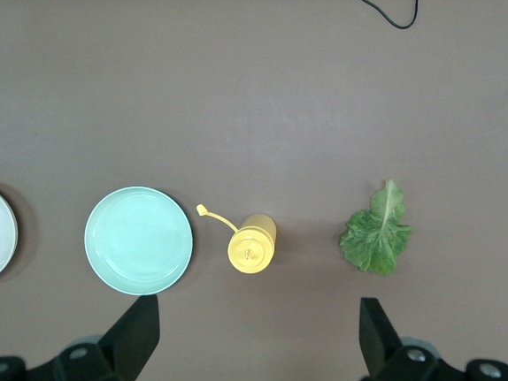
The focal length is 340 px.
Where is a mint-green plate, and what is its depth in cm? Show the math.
Location: (138, 235)
Endpoints: (100, 202), (177, 279)
Span in the image = sqrt((177 - 100)^2 + (279 - 202)^2) = 109 px
Real span ≈ 19.8 cm
Depth = focal length * real span / span in the image = 340 * 19.8 / 109 = 61.8 cm
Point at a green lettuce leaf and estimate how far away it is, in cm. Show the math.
Location: (374, 238)
Endpoints: (359, 268), (398, 189)
Span in the image = sqrt((398 - 359)^2 + (268 - 189)^2) = 88 px
Real span ≈ 15.8 cm
Depth = focal length * real span / span in the image = 340 * 15.8 / 88 = 61.0 cm
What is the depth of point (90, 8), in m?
0.624
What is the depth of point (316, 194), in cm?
62.7
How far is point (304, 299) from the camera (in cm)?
63.6
